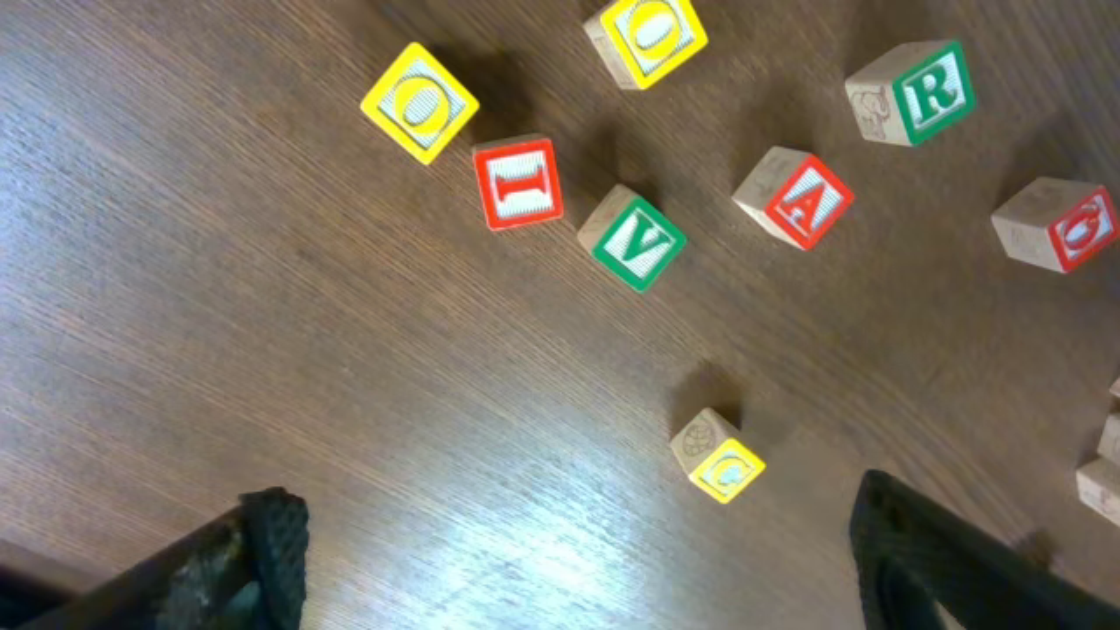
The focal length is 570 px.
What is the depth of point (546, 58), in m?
0.23
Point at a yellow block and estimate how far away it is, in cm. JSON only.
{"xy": [732, 466], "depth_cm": 28.1}
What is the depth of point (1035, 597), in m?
0.06
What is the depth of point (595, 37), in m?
0.22
